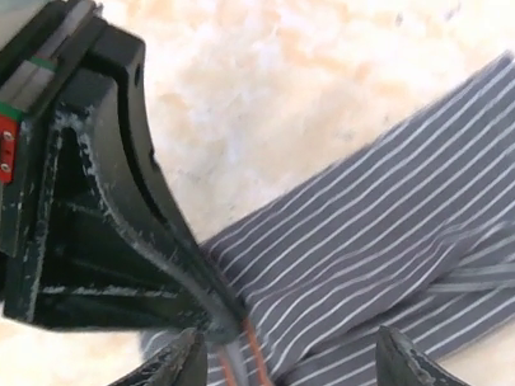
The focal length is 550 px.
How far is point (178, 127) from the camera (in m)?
0.290
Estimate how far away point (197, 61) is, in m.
0.299
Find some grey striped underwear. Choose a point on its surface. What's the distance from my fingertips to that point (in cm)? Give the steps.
Where the fingertips would meet: at (292, 341), depth ≈ 14.9 cm
Grey striped underwear: at (502, 205), depth ≈ 21.9 cm
Ahead = object depth - fingertip depth = 21.9 - 14.9 = 7.0 cm
Right of the fingertips ≈ 8.2 cm
Down from the fingertips ≈ -4.5 cm
Distance = √(ahead² + right² + down²) = √(7.0² + 8.2² + (-4.5)²) = 11.7 cm
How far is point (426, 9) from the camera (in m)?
0.274
